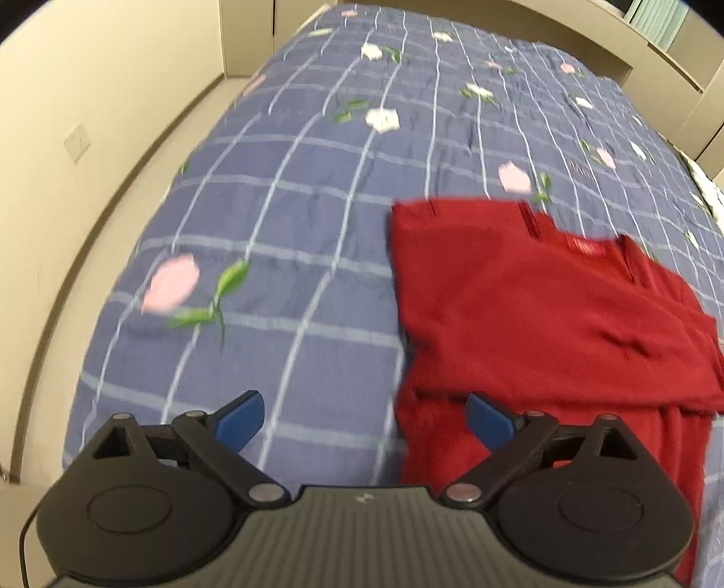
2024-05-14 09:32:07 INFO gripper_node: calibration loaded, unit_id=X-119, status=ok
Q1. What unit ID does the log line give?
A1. X-119

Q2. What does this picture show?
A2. A two-fingered black gripper with blue pads is above a bed with a blue, white-lined floral cover, on which a red long-sleeved top is laid out partly folded.

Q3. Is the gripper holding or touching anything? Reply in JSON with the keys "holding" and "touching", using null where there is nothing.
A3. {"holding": null, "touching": null}

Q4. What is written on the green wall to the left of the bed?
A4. The wall on the left is cream or off-white rather than green, and no writing can be seen on it.

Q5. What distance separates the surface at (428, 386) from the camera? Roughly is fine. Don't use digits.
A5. nineteen centimetres

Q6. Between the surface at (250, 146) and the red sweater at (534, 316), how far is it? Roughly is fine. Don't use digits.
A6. thirty-one centimetres

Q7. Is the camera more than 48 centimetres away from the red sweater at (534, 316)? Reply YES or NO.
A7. NO

